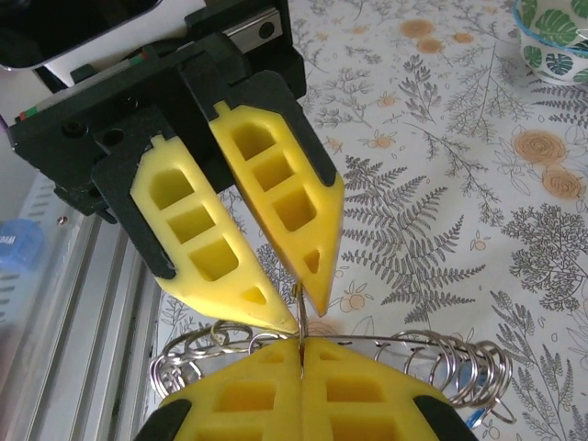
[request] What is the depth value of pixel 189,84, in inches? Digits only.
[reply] 4.2
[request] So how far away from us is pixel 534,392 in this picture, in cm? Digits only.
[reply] 20.5
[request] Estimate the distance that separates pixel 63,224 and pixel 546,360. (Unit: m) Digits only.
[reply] 0.386
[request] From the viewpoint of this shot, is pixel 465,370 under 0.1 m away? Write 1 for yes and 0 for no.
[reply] 0
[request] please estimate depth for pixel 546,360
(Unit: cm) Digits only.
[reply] 21.3
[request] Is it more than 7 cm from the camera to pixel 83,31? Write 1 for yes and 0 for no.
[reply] 1
